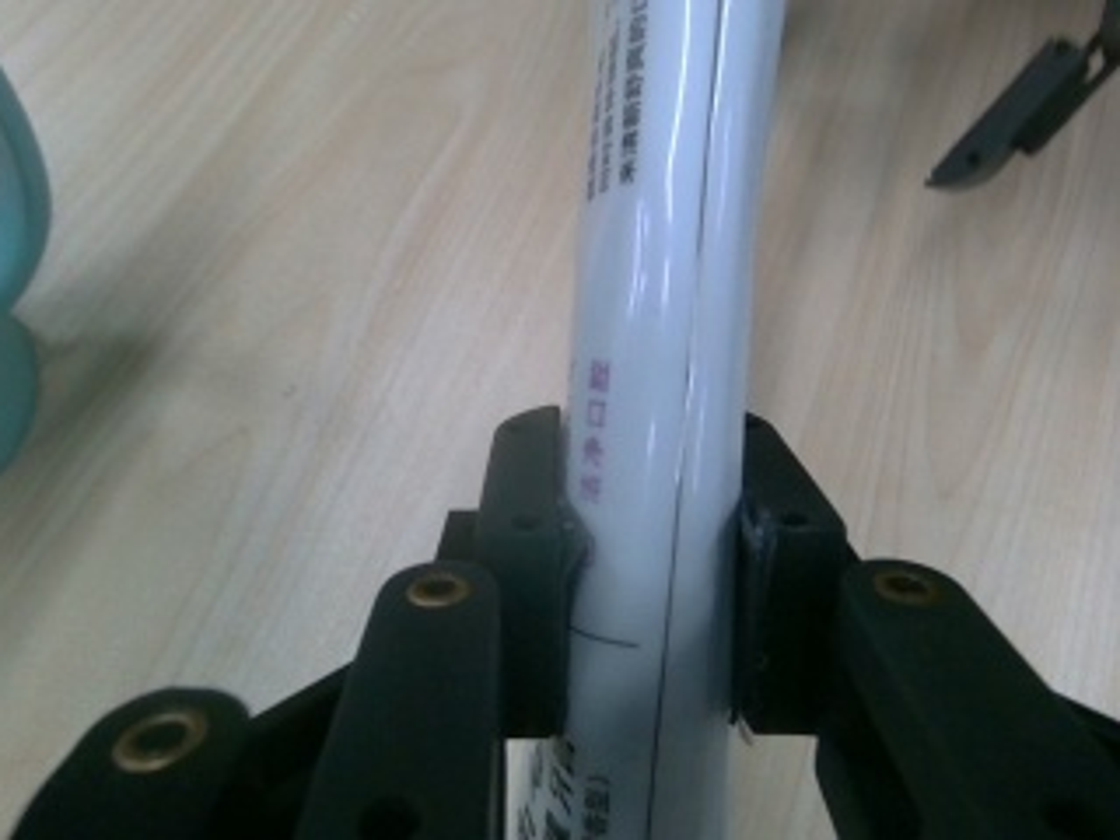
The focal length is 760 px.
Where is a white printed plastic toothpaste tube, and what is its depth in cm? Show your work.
Pixel: (628, 778)
Edges: (568, 414), (739, 426)
Size in pixels = √((739 - 568)² + (426 - 414)²) = 171 px
Actual size ≈ 1.9 cm
Depth = focal length × actual size / size in pixels = 760 × 1.9 / 171 = 8.4 cm
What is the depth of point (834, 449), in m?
0.192
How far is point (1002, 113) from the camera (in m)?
0.174
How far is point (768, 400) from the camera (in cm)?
19.6
